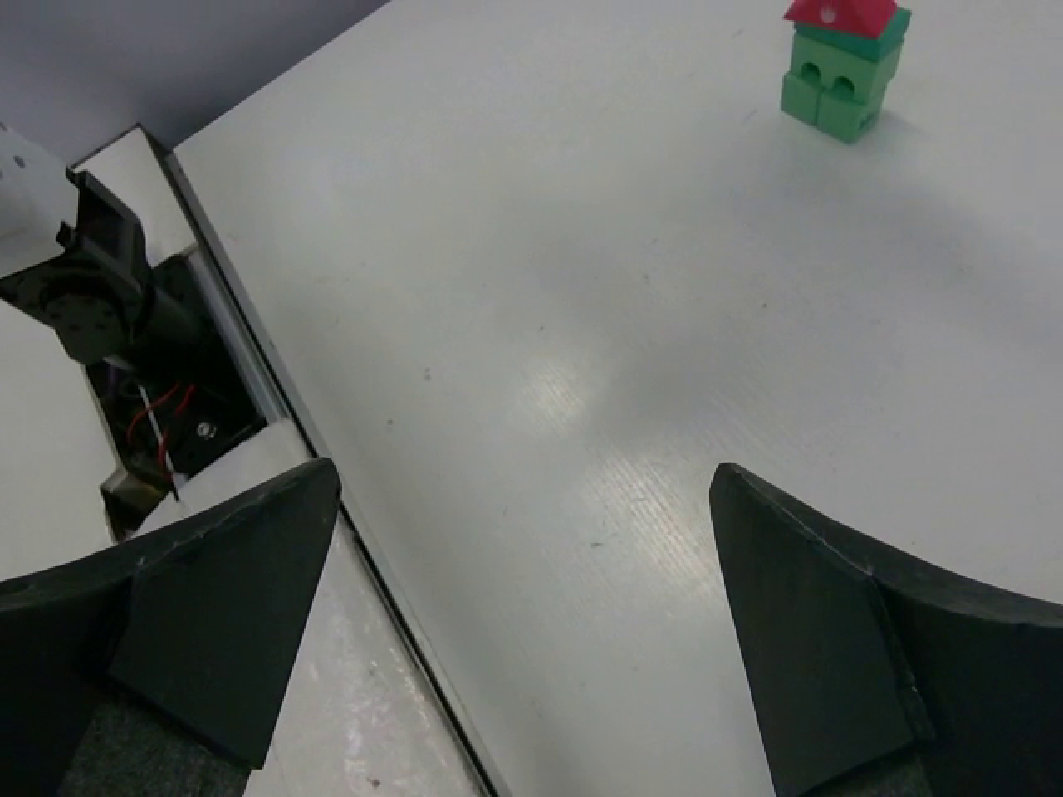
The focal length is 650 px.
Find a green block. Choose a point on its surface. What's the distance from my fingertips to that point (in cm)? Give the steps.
Where the fingertips would meet: pixel (520, 477), depth ≈ 14.9 cm
Green block: pixel (842, 73), depth ≈ 40.5 cm
Forward = object depth - fingertip depth = 40.5 - 14.9 = 25.6 cm
Right of the fingertips ≈ 19.2 cm
Down from the fingertips ≈ -22.0 cm
Total distance = sqrt(forward^2 + right^2 + down^2) = sqrt(25.6^2 + 19.2^2 + (-22.0)^2) = 38.8 cm
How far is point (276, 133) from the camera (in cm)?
59.2
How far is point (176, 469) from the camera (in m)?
0.449
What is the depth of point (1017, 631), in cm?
5.2
